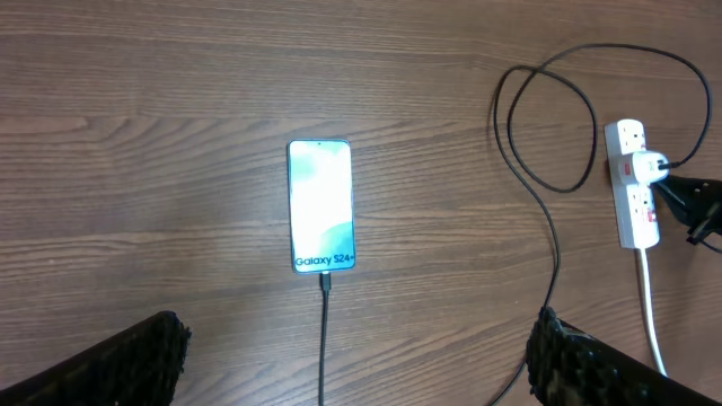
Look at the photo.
Prompt: To grasp the smartphone, what opening width is needed?
Response: 7.5 centimeters

Prompt: Kindly provide the distance between the power strip at x=625, y=137 and the smartphone at x=319, y=157.
Response: 49.5 centimeters

Prompt: What distance is the power strip at x=625, y=137 from the camera at?
Response: 58.1 centimeters

Prompt: How far does the smartphone extend at its longest?
Response: 15.8 centimeters

Prompt: What's the distance to the smartphone from the camera position?
Response: 44.6 centimeters

